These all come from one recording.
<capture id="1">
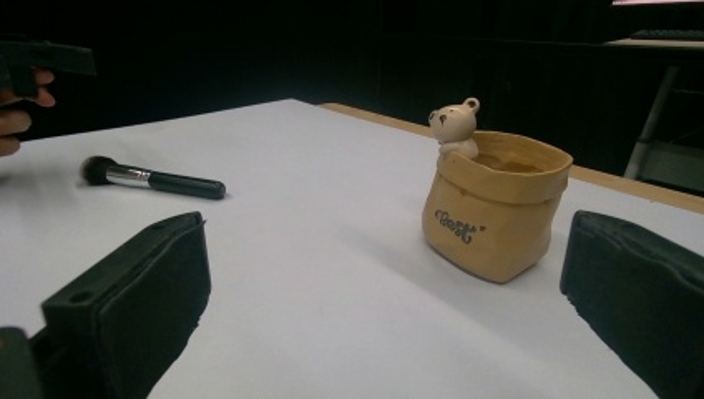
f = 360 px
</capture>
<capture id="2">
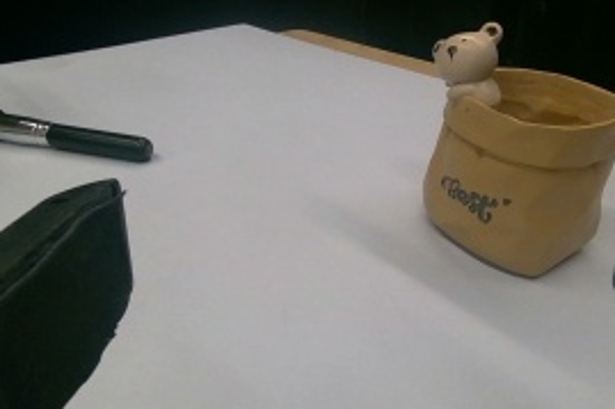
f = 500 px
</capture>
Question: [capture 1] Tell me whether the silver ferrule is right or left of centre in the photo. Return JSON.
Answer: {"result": "left"}

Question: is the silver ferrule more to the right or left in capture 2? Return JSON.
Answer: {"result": "left"}

